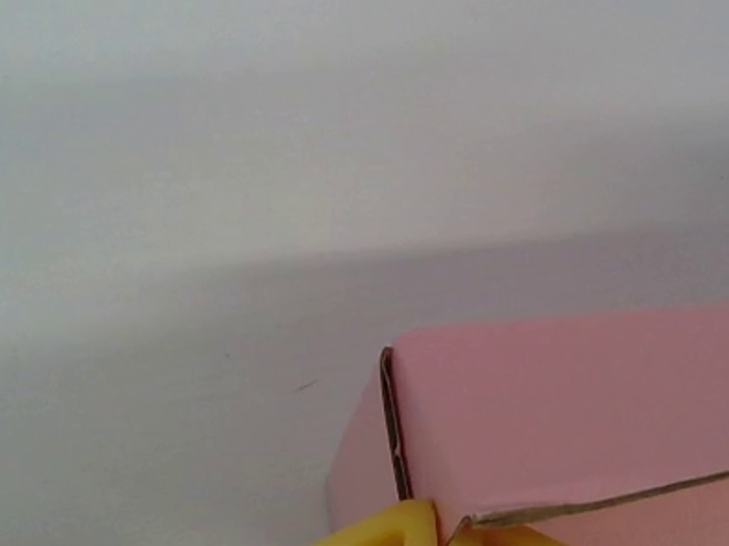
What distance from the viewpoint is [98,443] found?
19.0 centimetres

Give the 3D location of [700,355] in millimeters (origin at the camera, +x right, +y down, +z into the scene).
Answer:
(53, 13, 108)

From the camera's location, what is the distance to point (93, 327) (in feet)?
0.67

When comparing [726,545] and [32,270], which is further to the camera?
[32,270]

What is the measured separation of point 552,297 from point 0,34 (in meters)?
0.19

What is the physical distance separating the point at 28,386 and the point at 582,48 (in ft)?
0.72

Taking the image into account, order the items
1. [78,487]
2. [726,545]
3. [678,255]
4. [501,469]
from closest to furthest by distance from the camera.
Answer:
1. [501,469]
2. [726,545]
3. [78,487]
4. [678,255]

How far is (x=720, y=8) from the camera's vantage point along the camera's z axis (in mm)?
297

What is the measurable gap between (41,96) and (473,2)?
155 mm

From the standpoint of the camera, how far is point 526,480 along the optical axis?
0.09 meters

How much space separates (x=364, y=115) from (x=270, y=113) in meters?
0.03

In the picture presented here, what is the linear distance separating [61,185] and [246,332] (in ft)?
0.23

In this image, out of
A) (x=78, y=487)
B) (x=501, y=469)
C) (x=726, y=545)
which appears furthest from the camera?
(x=78, y=487)

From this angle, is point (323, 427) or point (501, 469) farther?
point (323, 427)

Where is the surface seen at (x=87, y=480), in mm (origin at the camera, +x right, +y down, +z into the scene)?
(-68, 51, 185)

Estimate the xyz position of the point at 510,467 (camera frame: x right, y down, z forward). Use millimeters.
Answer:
(18, 24, 87)

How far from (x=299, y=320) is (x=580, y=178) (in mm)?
110

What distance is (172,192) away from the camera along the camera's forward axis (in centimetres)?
22.4

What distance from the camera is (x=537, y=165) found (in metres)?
0.25

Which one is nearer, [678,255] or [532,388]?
[532,388]

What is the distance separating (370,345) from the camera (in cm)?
21.0

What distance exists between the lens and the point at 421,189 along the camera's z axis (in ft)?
0.77

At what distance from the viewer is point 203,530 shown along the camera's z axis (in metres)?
0.18
